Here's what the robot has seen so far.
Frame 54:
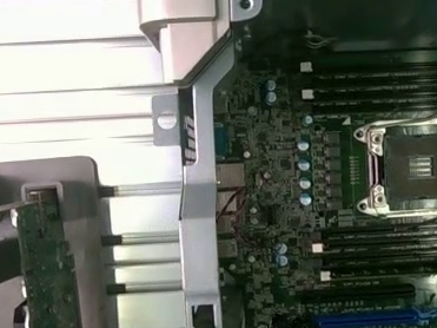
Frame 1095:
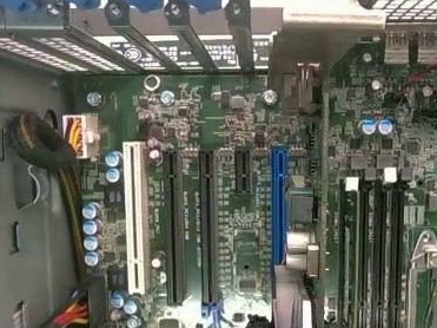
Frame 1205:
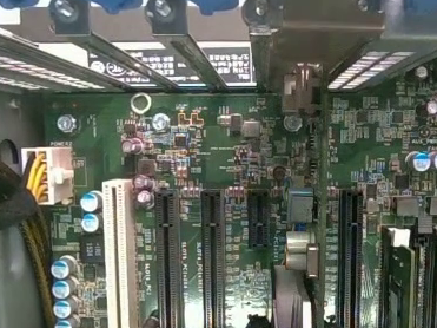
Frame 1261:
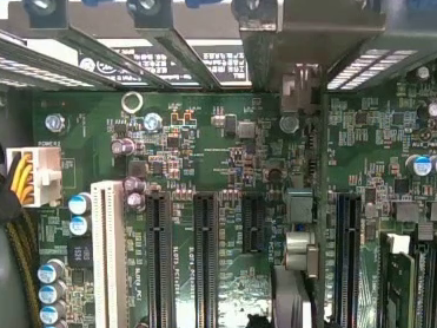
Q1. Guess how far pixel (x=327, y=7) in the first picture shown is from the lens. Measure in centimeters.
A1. approximately 23.9 centimetres

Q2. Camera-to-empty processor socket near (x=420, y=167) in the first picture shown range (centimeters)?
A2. approximately 34.6 centimetres

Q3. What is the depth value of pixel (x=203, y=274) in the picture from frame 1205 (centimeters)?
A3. approximately 21.1 centimetres

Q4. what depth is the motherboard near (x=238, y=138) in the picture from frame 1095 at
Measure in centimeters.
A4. approximately 27.0 centimetres

